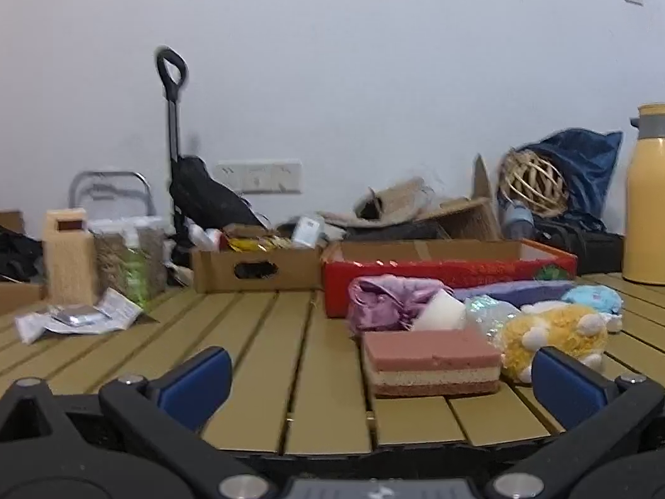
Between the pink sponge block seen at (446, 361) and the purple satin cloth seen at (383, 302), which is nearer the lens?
The pink sponge block

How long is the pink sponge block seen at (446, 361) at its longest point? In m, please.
0.103 m

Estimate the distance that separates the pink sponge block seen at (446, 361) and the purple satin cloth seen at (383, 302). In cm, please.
13.7 cm

